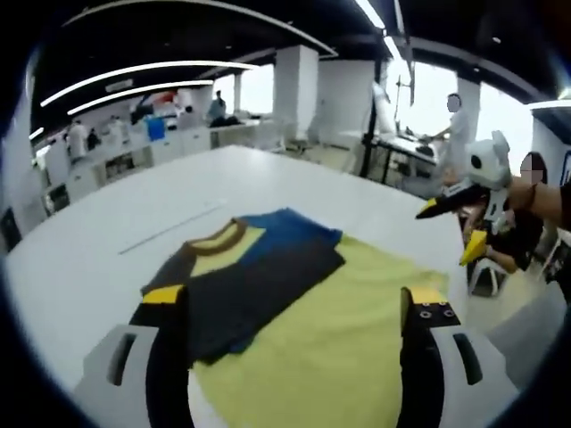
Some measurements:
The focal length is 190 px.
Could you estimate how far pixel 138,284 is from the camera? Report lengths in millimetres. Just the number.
212

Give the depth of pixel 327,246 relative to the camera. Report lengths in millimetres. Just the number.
323

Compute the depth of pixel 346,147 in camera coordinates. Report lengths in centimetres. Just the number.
439.7

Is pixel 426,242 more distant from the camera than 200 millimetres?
Yep.

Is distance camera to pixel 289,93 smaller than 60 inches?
Nope.

